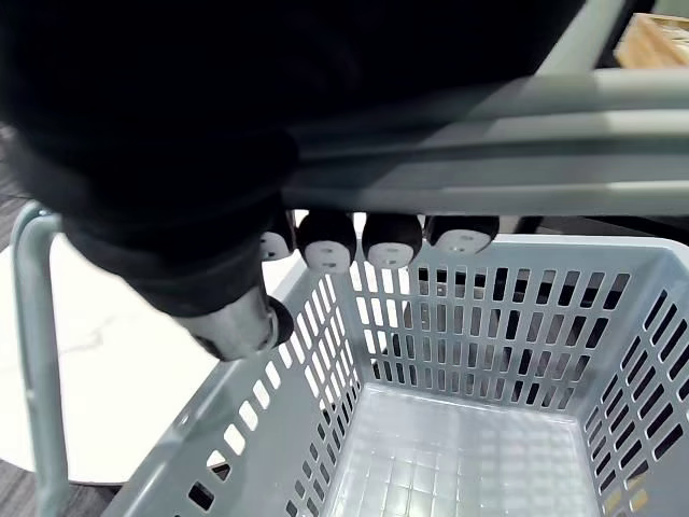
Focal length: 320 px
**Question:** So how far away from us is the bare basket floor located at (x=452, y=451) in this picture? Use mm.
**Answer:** Approx. 306 mm.

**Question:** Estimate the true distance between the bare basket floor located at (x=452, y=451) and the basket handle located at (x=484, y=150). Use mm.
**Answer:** Approx. 320 mm.

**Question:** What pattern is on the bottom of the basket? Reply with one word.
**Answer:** Grid

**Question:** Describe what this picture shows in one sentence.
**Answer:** A black robot hand with pale fingertips is held over an empty light grey plastic basket with slotted sides, next to a bright white surface.

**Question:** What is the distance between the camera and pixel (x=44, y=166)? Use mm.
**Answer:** Approx. 48 mm.

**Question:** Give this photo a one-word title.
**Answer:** Basket

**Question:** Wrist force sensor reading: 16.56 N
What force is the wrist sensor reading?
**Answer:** The wrist force sensor reads 16.56 N.

